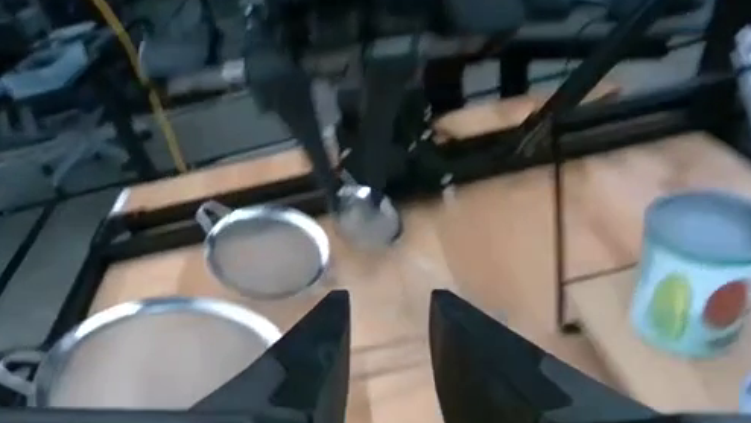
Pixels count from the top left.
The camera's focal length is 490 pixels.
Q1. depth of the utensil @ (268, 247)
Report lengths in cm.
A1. Approximately 49.5 cm

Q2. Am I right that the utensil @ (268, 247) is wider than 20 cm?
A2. No

